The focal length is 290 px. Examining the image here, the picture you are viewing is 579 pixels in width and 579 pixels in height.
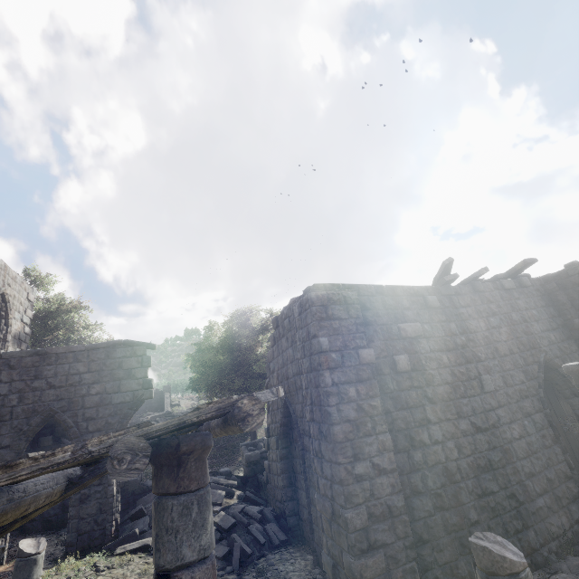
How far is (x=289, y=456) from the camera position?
31.6 feet

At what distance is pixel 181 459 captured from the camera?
8.35 ft

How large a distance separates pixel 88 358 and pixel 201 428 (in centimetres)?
875

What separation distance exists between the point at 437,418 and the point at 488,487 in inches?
71.9

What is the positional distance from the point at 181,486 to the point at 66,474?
6.28 feet

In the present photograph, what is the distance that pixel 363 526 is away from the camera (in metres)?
5.32

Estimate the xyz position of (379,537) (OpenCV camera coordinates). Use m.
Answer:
(1.66, 4.59, 5.35)

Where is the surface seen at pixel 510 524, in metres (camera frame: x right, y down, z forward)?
(5.03, 5.33, 6.58)

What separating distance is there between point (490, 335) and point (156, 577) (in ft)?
32.4

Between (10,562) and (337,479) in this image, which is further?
(10,562)

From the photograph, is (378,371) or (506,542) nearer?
(506,542)

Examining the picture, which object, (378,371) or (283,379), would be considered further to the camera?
(283,379)

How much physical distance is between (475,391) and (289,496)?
647cm

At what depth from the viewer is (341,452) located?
5.70 meters

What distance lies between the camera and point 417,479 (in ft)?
20.7

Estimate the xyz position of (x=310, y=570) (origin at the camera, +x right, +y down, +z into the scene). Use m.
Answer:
(0.52, 6.81, 7.02)

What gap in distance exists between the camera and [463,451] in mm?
6930

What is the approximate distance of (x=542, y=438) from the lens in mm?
7918

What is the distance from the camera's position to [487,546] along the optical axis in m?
3.38

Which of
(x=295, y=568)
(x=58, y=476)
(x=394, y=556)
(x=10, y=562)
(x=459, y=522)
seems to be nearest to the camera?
(x=58, y=476)

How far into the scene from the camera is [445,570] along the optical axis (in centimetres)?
580

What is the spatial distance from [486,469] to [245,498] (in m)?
8.60

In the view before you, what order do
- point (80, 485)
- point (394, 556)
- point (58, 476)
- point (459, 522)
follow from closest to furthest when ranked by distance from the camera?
point (58, 476)
point (80, 485)
point (394, 556)
point (459, 522)
